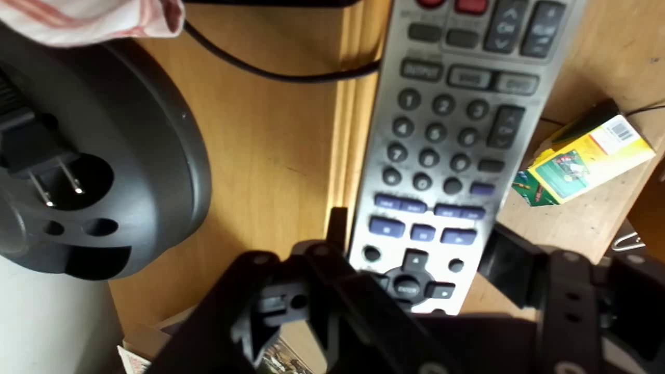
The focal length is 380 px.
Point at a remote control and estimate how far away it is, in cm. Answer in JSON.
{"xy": [474, 55], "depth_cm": 11.1}
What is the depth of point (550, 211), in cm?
60.7
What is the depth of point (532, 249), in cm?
12.5
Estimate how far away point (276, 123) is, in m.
0.223
